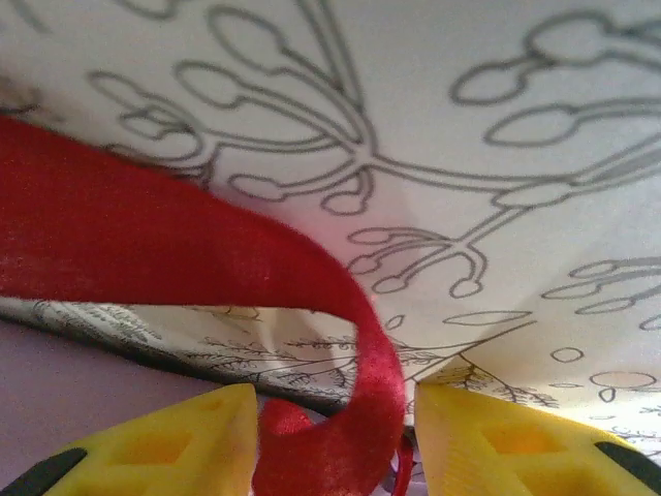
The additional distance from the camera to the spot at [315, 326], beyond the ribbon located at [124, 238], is 2.5cm.
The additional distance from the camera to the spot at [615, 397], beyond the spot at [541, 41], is 5.0cm.
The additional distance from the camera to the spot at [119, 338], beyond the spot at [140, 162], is 4.9cm.
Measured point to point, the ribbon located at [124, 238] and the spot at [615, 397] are 8.5cm apart.
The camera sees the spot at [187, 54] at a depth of 2.7cm.
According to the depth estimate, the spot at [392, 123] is 2.9cm from the camera.
